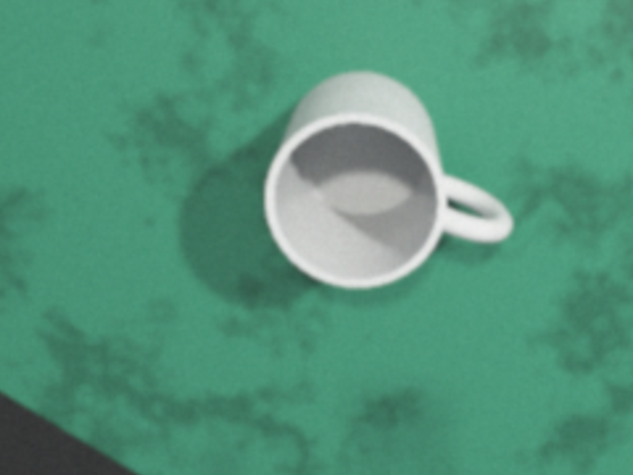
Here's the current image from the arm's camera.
- Compute the norm of the vector from the surface at 257,3 to the mug @ 367,186. Answer in a sentence.
- The real-world distance between the surface at 257,3 and the mug @ 367,186 is approximately 100 mm.
- Estimate the real-world distance between the surface at 286,457 and the surface at 246,304. Answer in a sentence.
- Going straight from the surface at 286,457 to the surface at 246,304 covers 98 mm.
- How distant is the surface at 560,365 from the surface at 396,262? Answer in a sentence.
- The estimated distance from the surface at 560,365 to the surface at 396,262 is 157 mm.
- what's the real distance the surface at 233,315 to the surface at 75,25
Reply in plain English.
- Straight-line distance, the surface at 233,315 to the surface at 75,25: 161 mm.
- How far into the scene is the surface at 246,304, counting from the camera? Answer in a sentence.
- Looking through the camera, the surface at 246,304 is about 508 mm away.
